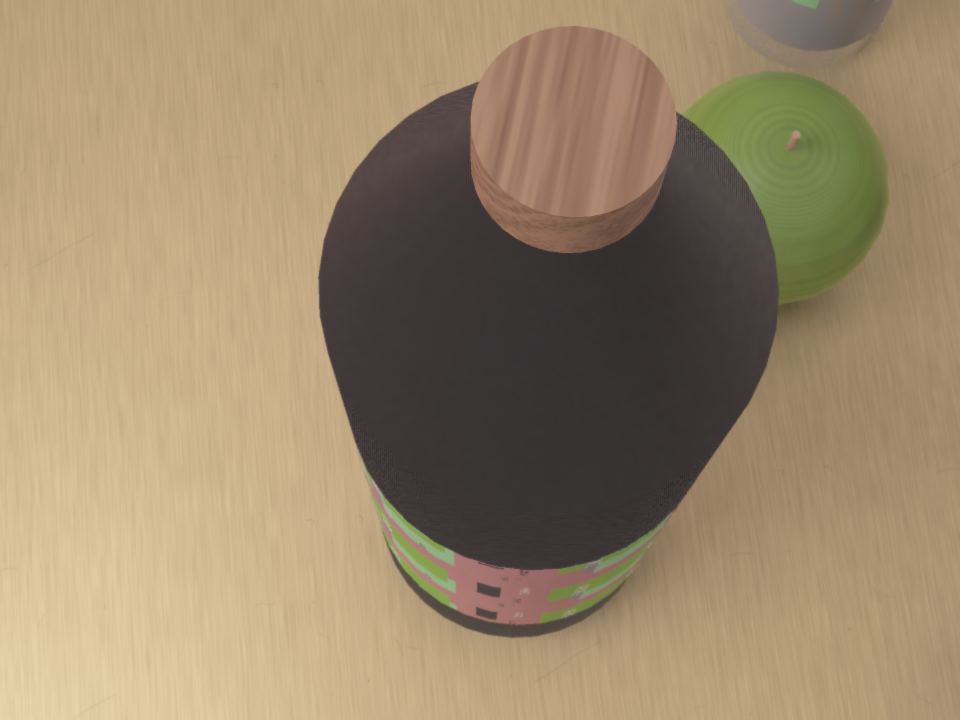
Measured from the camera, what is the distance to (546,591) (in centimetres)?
42.0

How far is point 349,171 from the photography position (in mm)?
572

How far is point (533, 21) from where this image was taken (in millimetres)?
588

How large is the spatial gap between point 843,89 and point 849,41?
0.021 metres

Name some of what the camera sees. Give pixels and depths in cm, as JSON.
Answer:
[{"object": "bottle", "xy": [542, 327], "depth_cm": 27.2}]

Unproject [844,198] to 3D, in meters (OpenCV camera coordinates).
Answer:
(0.110, -0.049, 0.504)

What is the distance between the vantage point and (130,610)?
0.533 metres

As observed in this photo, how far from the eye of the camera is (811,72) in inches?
22.96

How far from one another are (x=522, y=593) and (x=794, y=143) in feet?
0.544

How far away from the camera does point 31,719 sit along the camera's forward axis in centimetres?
52.4

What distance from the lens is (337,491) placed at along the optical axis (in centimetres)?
54.3

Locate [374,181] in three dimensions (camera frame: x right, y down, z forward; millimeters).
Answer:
(-19, -33, 308)

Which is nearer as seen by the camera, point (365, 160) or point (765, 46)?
point (365, 160)

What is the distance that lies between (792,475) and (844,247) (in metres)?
0.081

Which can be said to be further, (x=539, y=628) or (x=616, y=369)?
(x=539, y=628)

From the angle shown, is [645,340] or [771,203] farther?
[771,203]

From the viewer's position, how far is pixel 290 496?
1.781 feet

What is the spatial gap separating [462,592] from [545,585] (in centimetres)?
4.3
